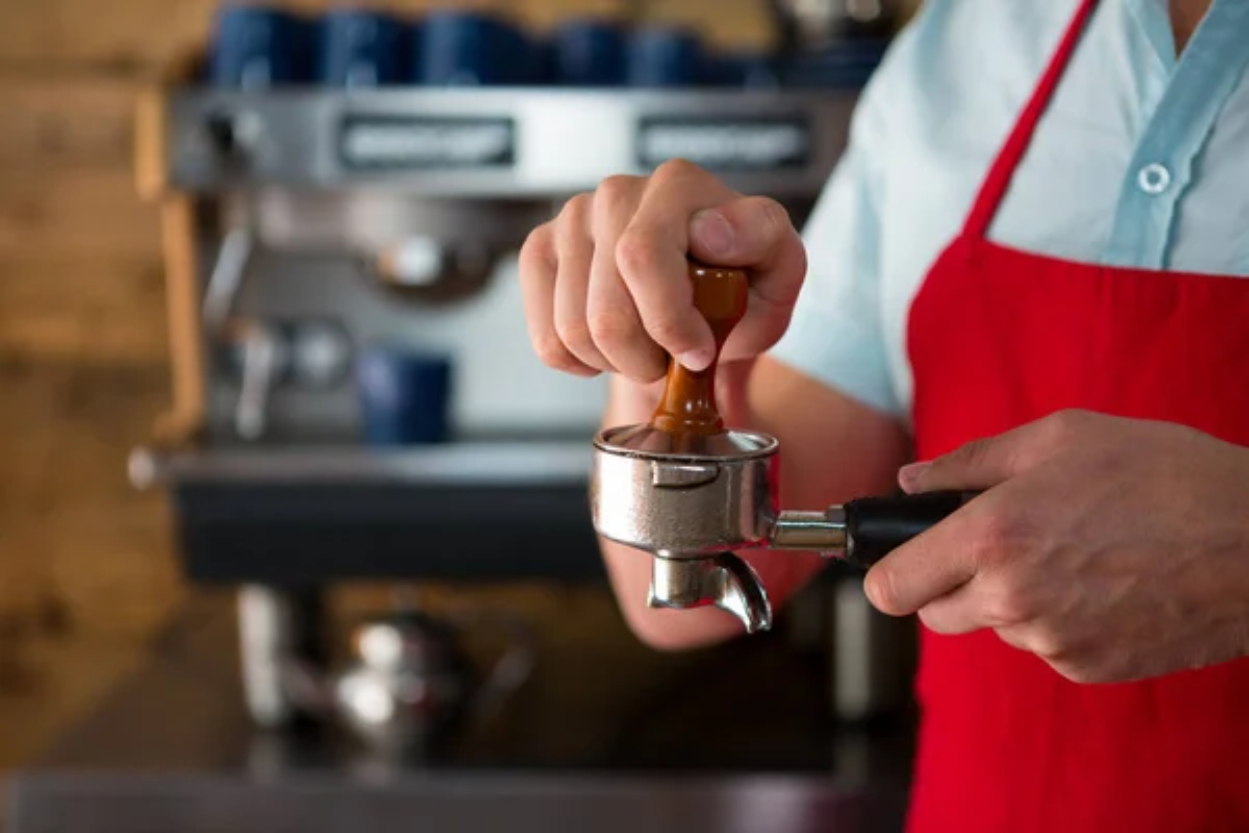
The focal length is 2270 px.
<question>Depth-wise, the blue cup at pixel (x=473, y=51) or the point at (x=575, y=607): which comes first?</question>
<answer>the blue cup at pixel (x=473, y=51)</answer>
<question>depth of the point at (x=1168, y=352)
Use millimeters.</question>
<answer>970 millimeters</answer>
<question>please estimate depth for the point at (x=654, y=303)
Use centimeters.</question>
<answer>78.3 centimeters</answer>
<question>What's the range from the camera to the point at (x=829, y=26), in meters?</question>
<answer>1.627 meters</answer>
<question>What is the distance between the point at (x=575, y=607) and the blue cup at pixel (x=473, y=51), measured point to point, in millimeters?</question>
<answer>618 millimeters</answer>
